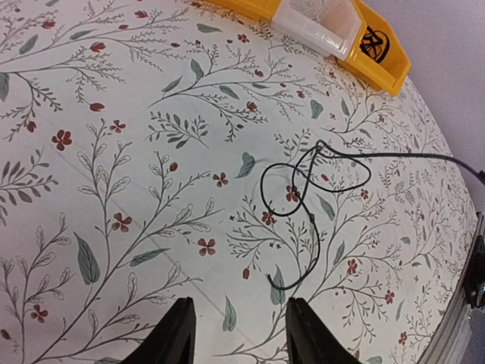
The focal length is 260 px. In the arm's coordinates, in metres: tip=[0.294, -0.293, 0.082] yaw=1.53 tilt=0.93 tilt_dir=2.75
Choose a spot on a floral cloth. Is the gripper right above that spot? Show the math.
Floral cloth: pixel (148, 110)
Going straight down, the gripper lands at: (190, 297)
Offset right in the image ≈ -0.046 m
Offset up in the image ≈ 0.142 m
Image right, in the arm's axes = (cos(yaw), sin(yaw)) = (cos(1.53), sin(1.53)) = (0.041, 0.999)
Image up, in the arm's axes = (-sin(yaw), cos(yaw)) = (-0.999, 0.041)
Move = offset right · image right + offset up · image up = -0.046 · (0.041, 0.999) + 0.142 · (-0.999, 0.041) = (-0.144, -0.040) m
Target = tip + move = (0.294, -0.293) + (-0.144, -0.040) = (0.150, -0.333) m
Distance to move = √((-0.144)² + (-0.040)²) = 0.149 m
Lined up (within 0.02 m)? 0.149 ≥ 0.02, so no
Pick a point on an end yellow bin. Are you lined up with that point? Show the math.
End yellow bin: pixel (386, 75)
Going straight down, the gripper lands at: (190, 297)
Offset right in the image ≈ 0.271 m
Offset up in the image ≈ 0.297 m
Image right, in the arm's axes = (cos(yaw), sin(yaw)) = (cos(1.53), sin(1.53)) = (0.041, 0.999)
Image up, in the arm's axes = (-sin(yaw), cos(yaw)) = (-0.999, 0.041)
Move = offset right · image right + offset up · image up = 0.271 · (0.041, 0.999) + 0.297 · (-0.999, 0.041) = (-0.286, 0.283) m
Target = tip + move = (0.294, -0.293) + (-0.286, 0.283) = (0.008, -0.010) m
Distance to move = √((-0.286)² + 0.283²) = 0.402 m
Lined up (within 0.02 m)? 0.402 ≥ 0.02, so no
